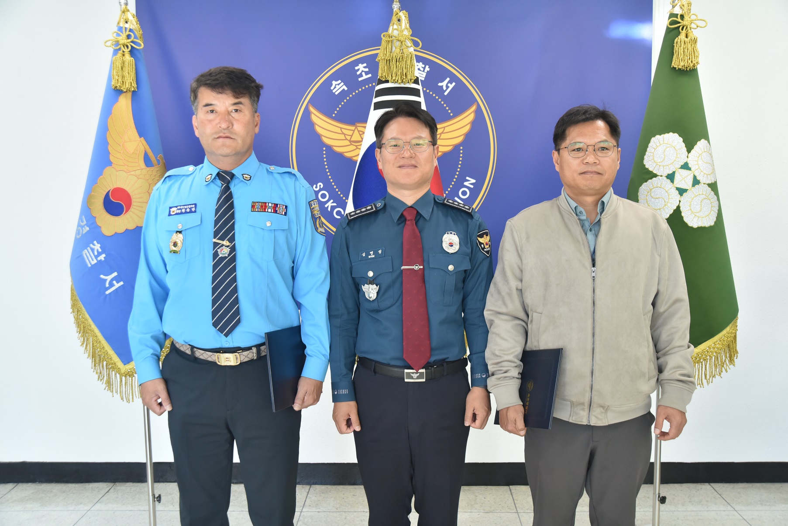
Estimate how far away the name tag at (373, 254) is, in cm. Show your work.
Edge pixels: (359, 256), (384, 251)
True size ≈ 7.2 cm
Apparent size = √((384 − 359)² + (256 − 251)²) = 25 px
Focal length ≈ 770 px
Depth = focal length × true size ÷ apparent size = 770 × 7.2 ÷ 25 = 221.8 cm
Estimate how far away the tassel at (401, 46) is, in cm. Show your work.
Edge pixels: (398, 0), (386, 80)
True size ≈ 31.0 cm
Apparent size = √((398 − 386)² + (80 − 0)²) = 81 px
Depth = focal length × true size ÷ apparent size = 770 × 31.0 ÷ 81 = 294.7 cm
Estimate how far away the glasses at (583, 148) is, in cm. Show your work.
Edge pixels: (559, 149), (614, 148)
True size ≈ 15.6 cm
Apparent size = √((614 − 559)² + (149 − 148)²) = 55 px
Depth = focal length × true size ÷ apparent size = 770 × 15.6 ÷ 55 = 218.4 cm
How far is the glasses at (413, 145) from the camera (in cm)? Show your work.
Edge pixels: (381, 146), (432, 145)
True size ≈ 14.9 cm
Apparent size = √((432 − 381)² + (146 − 145)²) = 51 px
Depth = focal length × true size ÷ apparent size = 770 × 14.9 ÷ 51 = 225.0 cm
